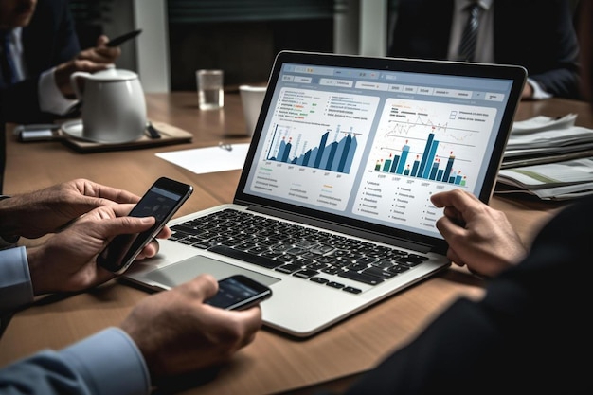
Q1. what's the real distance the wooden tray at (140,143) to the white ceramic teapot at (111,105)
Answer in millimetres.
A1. 70 millimetres

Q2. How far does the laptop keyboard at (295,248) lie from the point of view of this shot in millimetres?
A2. 1033 millimetres

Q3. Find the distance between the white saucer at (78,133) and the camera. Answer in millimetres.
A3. 1561 millimetres

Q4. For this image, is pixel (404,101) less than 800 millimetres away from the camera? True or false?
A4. false

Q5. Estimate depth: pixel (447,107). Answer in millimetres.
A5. 1066 millimetres

